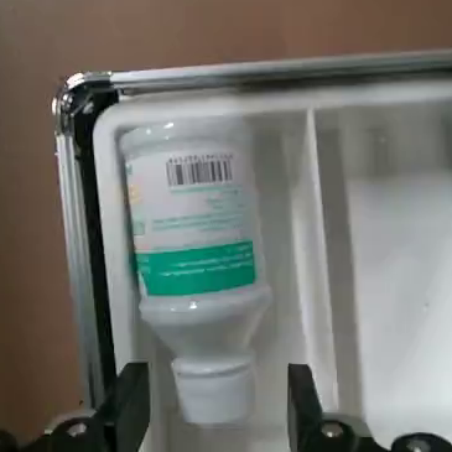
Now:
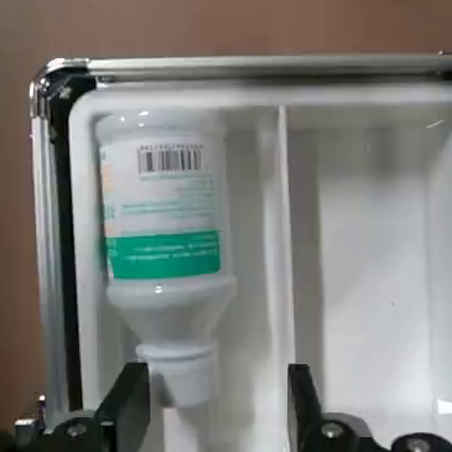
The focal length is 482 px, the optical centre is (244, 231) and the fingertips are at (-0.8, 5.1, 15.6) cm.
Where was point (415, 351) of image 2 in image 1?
out of view
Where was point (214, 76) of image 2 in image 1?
[239, 83]
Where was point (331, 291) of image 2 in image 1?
[364, 295]
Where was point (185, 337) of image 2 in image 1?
[222, 352]
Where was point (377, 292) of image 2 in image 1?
[412, 294]
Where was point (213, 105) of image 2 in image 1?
[240, 113]
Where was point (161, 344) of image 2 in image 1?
[198, 360]
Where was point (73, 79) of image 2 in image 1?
[96, 94]
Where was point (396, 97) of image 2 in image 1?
[426, 93]
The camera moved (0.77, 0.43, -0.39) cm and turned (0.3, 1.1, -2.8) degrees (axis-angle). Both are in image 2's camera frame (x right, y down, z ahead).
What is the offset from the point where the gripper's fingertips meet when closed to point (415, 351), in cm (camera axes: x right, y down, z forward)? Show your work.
Match in image 1: out of view, so can't triangulate
Depth by eye ~ 20.1 cm
Right of the camera = (x - centre x) * depth / focal length = (415 - 244) * 20.1 / 482 = 7.1 cm
Down from the camera = (y - centre y) * depth / focal length = (351 - 231) * 20.1 / 482 = 5.0 cm
From the fingertips = (right, down, depth) - fingertips = (7.1, 5.0, 20.1) - (-0.8, 5.1, 15.6) = (7.9, -0.1, 4.5) cm
Between the fingers? no
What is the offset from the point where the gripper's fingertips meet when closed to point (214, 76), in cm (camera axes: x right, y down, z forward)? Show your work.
Match in image 1: (239, 83)
Lens distortion: small
Without the rotation = (239, 83) rotated by (-0.3, -1.1, 2.8) degrees = (237, 85)
Parallax in x = 237 - 214 = 23 px
Pixels from centre = 237 - 244 = -7 px
Depth = (focal length * move right - pixels from centre * move ahead) / parallax = (482 * 0.77 - (-7) * (-0.39)) / 23 = (371.14 - 2.73) / 23 = 368.41 / 23 = 16.0 cm
Right of the camera = (x - centre x) * depth / focal length = (214 - 244) * 16.0 / 482 = -1.0 cm
Down from the camera = (y - centre y) * depth / focal length = (76 - 231) * 16.0 / 482 = -5.1 cm
From the fingertips = (right, down, depth) - fingertips = (-1.0, -5.1, 16.0) - (-0.8, 5.1, 15.6) = (-0.2, -10.2, 0.4) cm
Between the fingers? no
